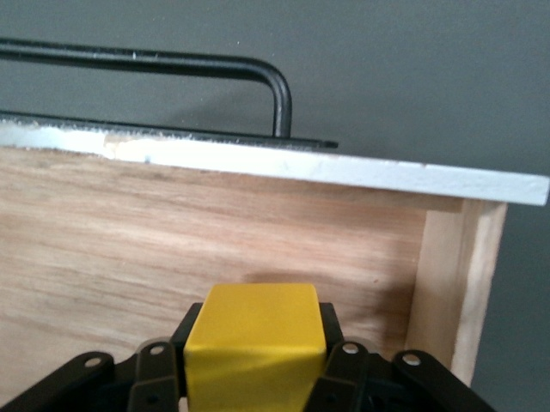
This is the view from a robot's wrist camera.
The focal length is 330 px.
Checking: how far is the drawer floor located at [172, 231] from my camera right now? No need to be exact. Answer in a sentence.
Looking through the camera, the drawer floor located at [172, 231] is about 18 centimeters away.
quick check: the block located at [255, 348] or pixel [84, 330] closer to cam? Answer in a sentence.
In the comparison between the block located at [255, 348] and pixel [84, 330], the closer to the camera is the block located at [255, 348].
Which is nearer to us in this shot, pixel [45, 160] or pixel [482, 317]? Answer in a sentence.
The nearer to the camera, of pixel [45, 160] and pixel [482, 317], is pixel [482, 317].
